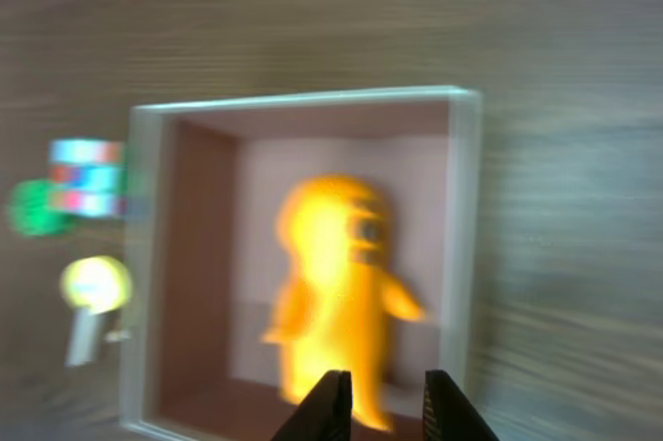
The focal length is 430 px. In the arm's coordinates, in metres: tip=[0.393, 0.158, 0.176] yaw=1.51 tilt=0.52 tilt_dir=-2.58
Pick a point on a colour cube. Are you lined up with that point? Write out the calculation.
Colour cube: pixel (88, 165)
Spot straight below the gripper: (475, 290)
Gap right in the image ~ -0.276 m
Gap up in the image ~ 0.084 m
Image right, in the arm's axes = (cos(yaw), sin(yaw)) = (cos(1.51), sin(1.51)) = (0.061, 0.998)
Image up, in the arm's axes = (-sin(yaw), cos(yaw)) = (-0.998, 0.061)
Move = gap right * image right + gap up * image up = -0.276 * (0.061, 0.998) + 0.084 * (-0.998, 0.061) = (-0.101, -0.270) m
Goal = tip + move = (0.393, 0.158) + (-0.101, -0.270) = (0.292, -0.112) m
Distance to move = sqrt((-0.101)**2 + (-0.270)**2) = 0.288 m
Lined up (within 0.02 m)? 0.288 >= 0.02, so no
